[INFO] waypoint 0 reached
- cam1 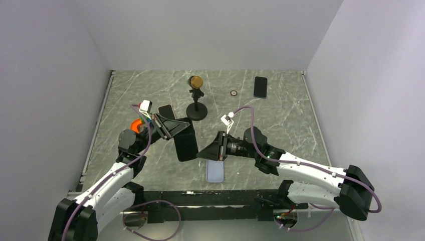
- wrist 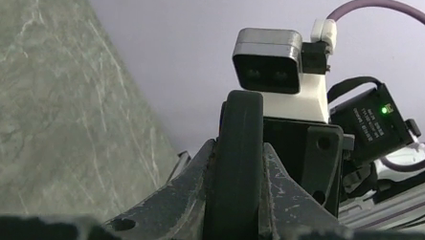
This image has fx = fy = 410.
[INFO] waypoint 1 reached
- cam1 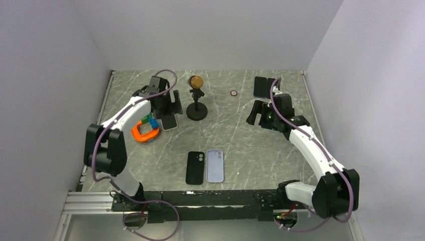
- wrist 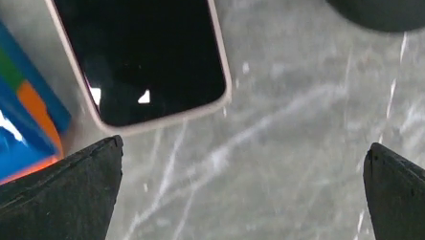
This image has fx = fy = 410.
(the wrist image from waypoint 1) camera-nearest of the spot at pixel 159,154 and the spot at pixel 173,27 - The spot at pixel 173,27
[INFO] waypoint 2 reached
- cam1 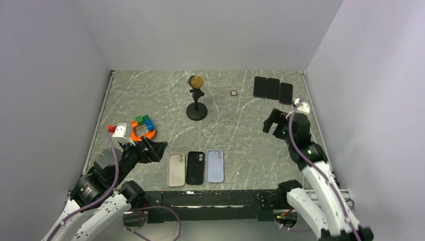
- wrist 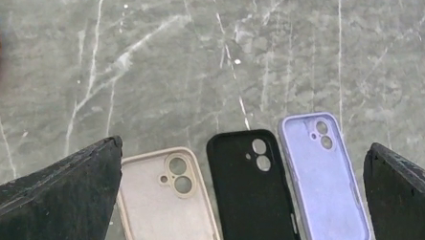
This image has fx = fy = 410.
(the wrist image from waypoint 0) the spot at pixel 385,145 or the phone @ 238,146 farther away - The spot at pixel 385,145
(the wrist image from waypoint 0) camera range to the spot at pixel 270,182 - 10.2 centimeters
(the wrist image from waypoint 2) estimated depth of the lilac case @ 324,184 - 43.7 centimeters
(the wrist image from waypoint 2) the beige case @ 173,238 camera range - 36.4 centimeters
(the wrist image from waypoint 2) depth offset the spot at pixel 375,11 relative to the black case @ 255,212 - 17.6 centimeters
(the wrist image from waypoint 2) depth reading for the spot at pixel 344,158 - 45.9 centimeters
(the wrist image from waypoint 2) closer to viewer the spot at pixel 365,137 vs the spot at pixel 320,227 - The spot at pixel 320,227
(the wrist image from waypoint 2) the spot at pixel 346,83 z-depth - 50.2 centimeters
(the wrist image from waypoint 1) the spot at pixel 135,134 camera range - 24.4 centimeters
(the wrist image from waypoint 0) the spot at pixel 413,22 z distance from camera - 74.7 centimeters
